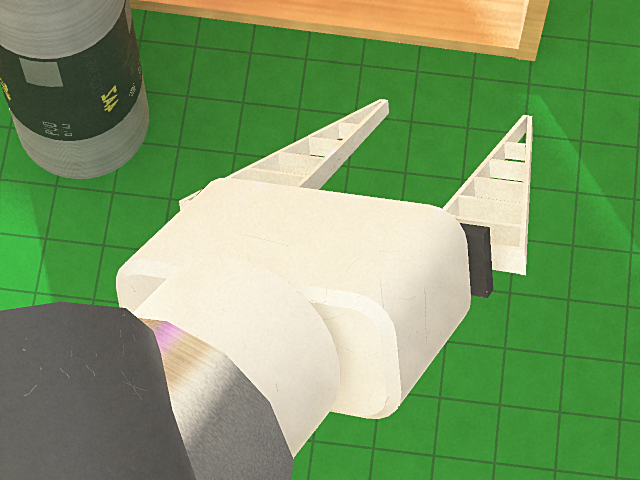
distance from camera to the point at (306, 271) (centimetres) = 53.1
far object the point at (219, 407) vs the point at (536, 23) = point at (536, 23)
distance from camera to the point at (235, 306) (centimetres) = 50.4
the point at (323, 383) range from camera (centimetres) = 51.6
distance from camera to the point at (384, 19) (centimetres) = 85.2
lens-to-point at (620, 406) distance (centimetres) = 79.2
